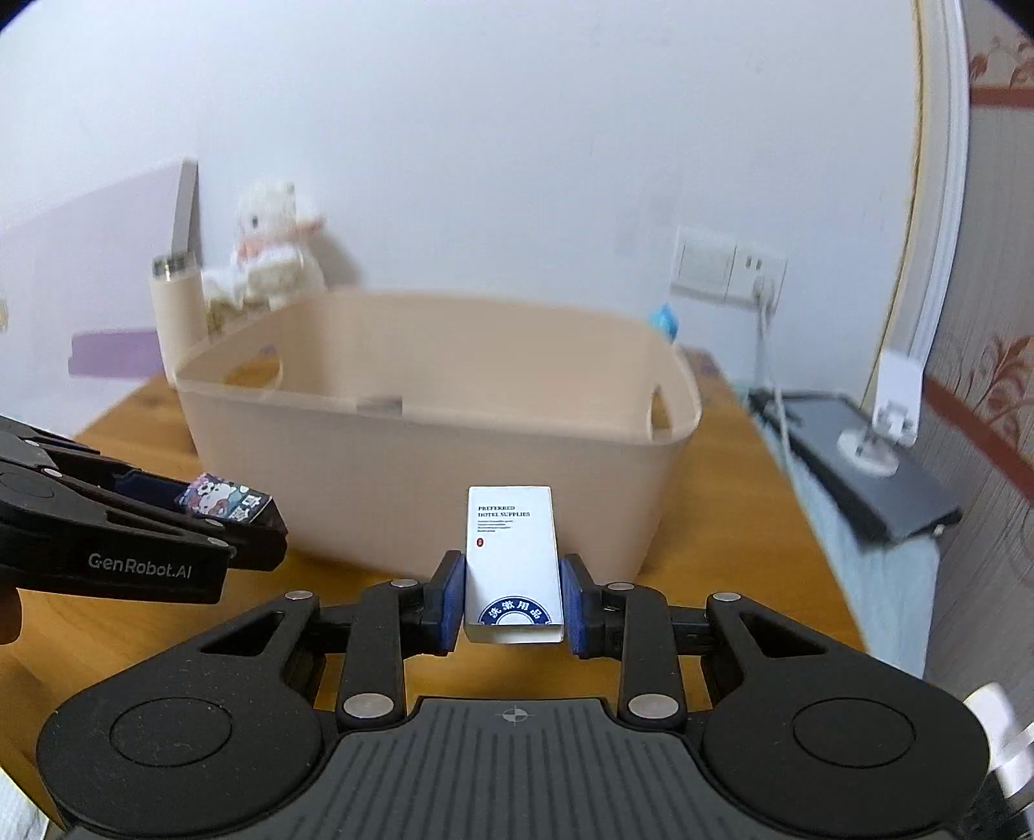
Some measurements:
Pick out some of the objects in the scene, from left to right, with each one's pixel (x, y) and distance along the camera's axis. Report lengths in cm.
- white bottle: [179, 306], 43.0 cm
- white plush toy: [273, 262], 56.0 cm
- beige plastic bin: [369, 420], 20.3 cm
- white wall socket: [753, 263], 62.3 cm

